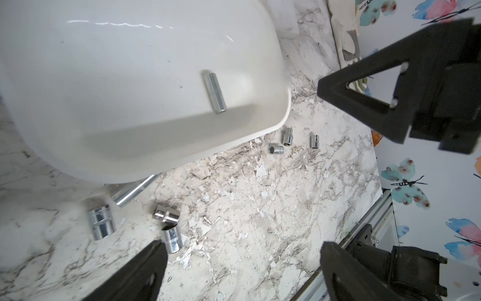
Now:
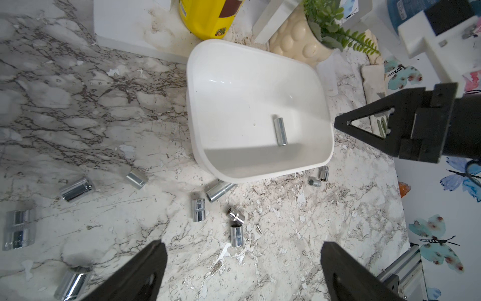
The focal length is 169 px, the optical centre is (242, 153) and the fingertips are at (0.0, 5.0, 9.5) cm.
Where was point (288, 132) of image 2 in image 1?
[228, 92]
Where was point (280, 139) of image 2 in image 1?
[215, 104]
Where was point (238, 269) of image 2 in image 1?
[183, 274]
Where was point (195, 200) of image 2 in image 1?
[91, 210]
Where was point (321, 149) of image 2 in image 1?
[277, 108]
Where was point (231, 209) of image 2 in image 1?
[157, 208]
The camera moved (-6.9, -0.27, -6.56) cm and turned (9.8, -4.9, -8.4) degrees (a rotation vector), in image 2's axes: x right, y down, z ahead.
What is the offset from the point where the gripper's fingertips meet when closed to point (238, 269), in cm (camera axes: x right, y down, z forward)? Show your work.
Match in image 1: (183, 274)
Lens distortion: small
With the camera's turn undone = (183, 274) rotated by (-9.8, 4.9, 8.4) degrees = (170, 308)
Shift in x = 170 - 238 = -68 px
Pixels from centre = 170 - 242 = -72 px
Depth = (focal length * move right - pixels from centre * move ahead) / shift = (169 * (-6.9) - (-72) * (-6.56)) / (-68) = (-1166.1 - 472.32) / (-68) = -1638.42 / (-68) = 24.1 cm
Right of the camera: about -0.6 cm
Down from the camera: about 15.5 cm
Offset = (right, down, depth) - fingertips = (-0.6, 15.5, 24.1) - (0.0, 5.0, 9.5) = (-0.6, 10.5, 14.6) cm
Between the fingers? no
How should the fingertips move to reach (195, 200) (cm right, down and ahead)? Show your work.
Match in image 1: (91, 210)
Lens distortion: small
With the camera's turn undone = (91, 210) rotated by (-9.8, 4.9, 8.4) degrees = (99, 217)
Shift in x = 99 - 195 = -96 px
Pixels from centre = 99 - 242 = -143 px
Depth = (focal length * move right - pixels from centre * move ahead) / shift = (169 * (-6.9) - (-143) * (-6.56)) / (-96) = (-1166.1 - 938.08) / (-96) = -2104.18 / (-96) = 21.9 cm
Right of the camera: about -6.2 cm
Down from the camera: about 5.7 cm
Offset = (right, down, depth) - fingertips = (-6.2, 5.7, 21.9) - (0.0, 5.0, 9.5) = (-6.2, 0.7, 12.4) cm
Between the fingers? no
